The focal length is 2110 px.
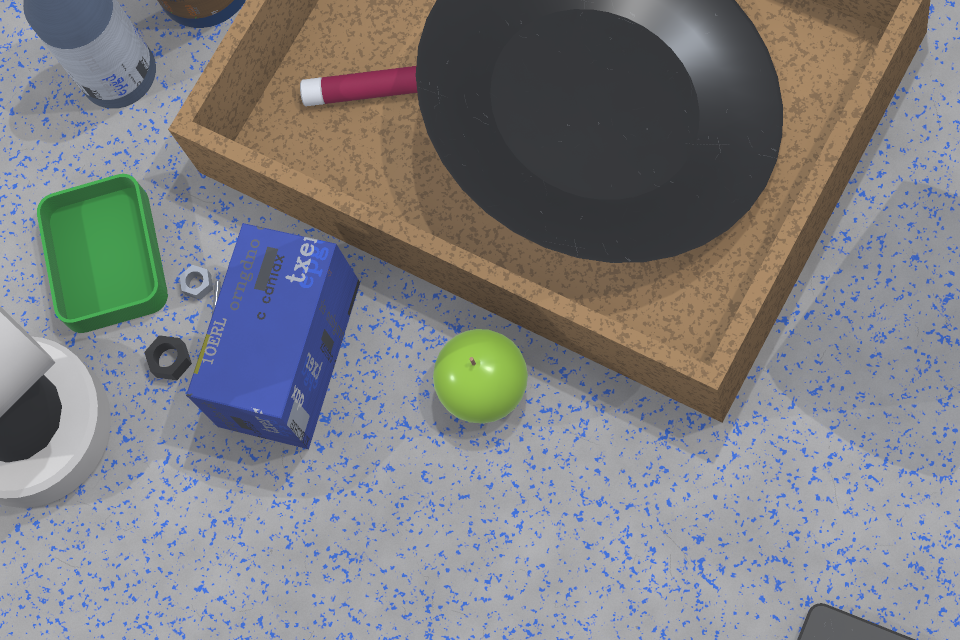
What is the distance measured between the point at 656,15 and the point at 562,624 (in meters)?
0.413

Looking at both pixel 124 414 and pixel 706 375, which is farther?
pixel 124 414

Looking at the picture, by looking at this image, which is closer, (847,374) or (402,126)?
(847,374)

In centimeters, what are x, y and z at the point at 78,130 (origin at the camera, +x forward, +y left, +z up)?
(147.1, 28.0, 13.2)

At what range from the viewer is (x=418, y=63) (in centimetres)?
134.8

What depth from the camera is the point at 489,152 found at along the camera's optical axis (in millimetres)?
1347

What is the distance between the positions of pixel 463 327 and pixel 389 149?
138mm

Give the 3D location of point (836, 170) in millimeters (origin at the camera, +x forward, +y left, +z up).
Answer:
(1311, -222, 93)

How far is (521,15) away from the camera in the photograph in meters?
1.395

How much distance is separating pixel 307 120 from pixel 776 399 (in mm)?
375

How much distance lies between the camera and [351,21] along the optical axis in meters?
1.462

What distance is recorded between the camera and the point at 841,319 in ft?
4.417

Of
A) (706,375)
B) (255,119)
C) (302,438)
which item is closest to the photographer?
(706,375)

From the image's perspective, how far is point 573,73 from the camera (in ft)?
4.554

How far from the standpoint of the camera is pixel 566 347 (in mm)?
1366

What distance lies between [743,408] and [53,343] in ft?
1.486

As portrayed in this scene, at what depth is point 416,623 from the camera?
1326 millimetres

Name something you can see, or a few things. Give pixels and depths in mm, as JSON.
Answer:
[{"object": "nut", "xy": [162, 347], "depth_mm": 1402}, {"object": "tray", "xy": [101, 253], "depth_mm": 1435}]
